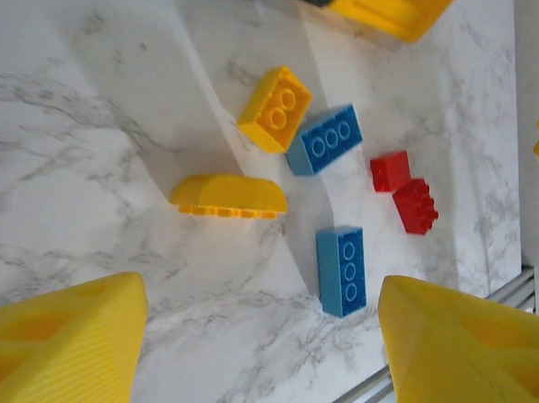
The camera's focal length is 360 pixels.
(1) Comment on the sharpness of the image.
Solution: Slightly soft, a bit blurry
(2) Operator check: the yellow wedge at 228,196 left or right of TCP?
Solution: Left.
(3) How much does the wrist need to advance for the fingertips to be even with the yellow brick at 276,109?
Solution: 155 millimetres.
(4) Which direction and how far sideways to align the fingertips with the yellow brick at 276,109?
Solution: Right by 7 millimetres.
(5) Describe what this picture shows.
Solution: Several toy building bricks in yellow, blue and red are scattered on a white marbled surface, with the gripper's yellow fingers at the lower corners.
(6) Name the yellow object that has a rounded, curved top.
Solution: A curved toy building brick
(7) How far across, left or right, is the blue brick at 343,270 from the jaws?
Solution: Right by 59 millimetres.
